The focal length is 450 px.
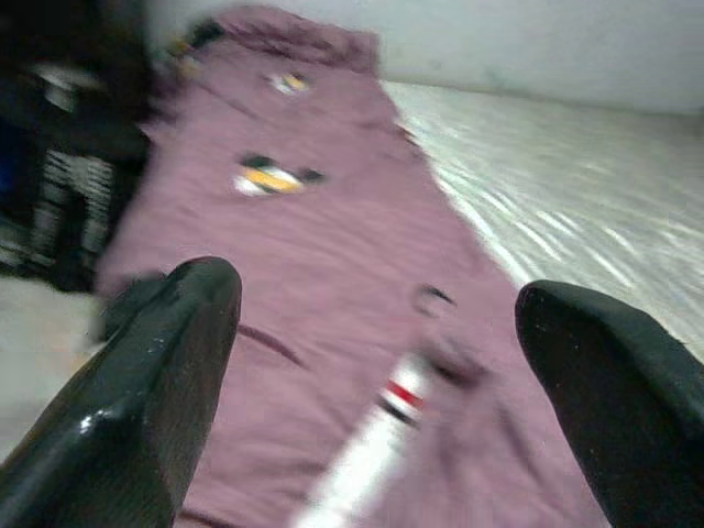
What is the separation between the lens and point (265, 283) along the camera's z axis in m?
0.447

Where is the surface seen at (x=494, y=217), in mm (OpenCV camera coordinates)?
(220, -69, 703)

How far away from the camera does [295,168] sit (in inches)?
27.25

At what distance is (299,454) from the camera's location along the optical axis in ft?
0.954

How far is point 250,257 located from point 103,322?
5.91 inches

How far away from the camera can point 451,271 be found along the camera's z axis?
51.3 centimetres

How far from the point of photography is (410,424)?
284 millimetres

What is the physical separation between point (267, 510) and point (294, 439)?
55mm

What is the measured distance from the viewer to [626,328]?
0.071m

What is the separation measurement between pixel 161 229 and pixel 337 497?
1.257ft

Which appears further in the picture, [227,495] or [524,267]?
[524,267]

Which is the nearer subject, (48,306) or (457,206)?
(457,206)

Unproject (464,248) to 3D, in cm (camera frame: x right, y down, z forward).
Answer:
(13.7, -1.6, 55.6)

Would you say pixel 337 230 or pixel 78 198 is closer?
pixel 337 230

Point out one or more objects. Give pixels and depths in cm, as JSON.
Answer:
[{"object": "blanket", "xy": [331, 243], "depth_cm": 52.6}]

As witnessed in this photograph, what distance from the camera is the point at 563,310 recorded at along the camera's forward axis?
0.085 m

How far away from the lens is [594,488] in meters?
0.076

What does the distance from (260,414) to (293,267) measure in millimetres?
187
